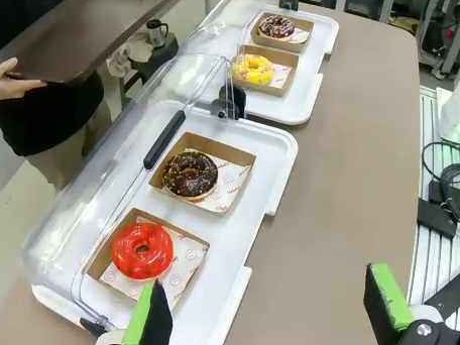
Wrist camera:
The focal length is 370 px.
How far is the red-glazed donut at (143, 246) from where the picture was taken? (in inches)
About 20.8 inches.
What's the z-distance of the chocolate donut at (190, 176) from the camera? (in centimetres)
About 60.6 centimetres.
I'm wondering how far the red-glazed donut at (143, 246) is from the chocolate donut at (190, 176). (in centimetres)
About 14.5 centimetres.
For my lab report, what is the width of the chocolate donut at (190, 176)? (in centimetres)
About 9.2 centimetres.
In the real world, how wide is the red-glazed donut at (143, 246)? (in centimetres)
About 8.9 centimetres.
